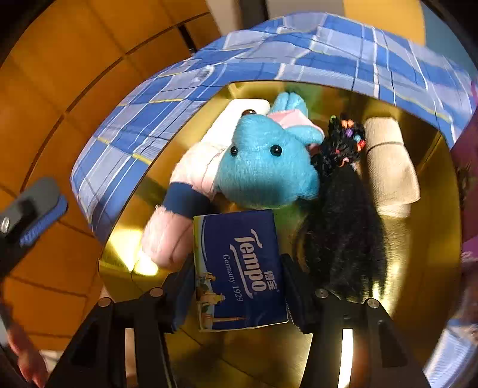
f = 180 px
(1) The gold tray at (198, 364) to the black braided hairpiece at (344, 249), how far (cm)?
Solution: about 15.1 centimeters
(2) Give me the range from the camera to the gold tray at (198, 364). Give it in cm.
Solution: about 11.6 centimeters
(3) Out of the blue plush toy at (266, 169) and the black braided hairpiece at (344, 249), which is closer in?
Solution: the black braided hairpiece
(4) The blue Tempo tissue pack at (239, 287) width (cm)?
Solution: about 4.8 centimeters
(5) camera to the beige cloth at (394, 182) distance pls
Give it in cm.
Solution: about 10.4 centimeters
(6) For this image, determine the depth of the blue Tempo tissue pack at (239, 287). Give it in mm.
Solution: about 94 millimeters
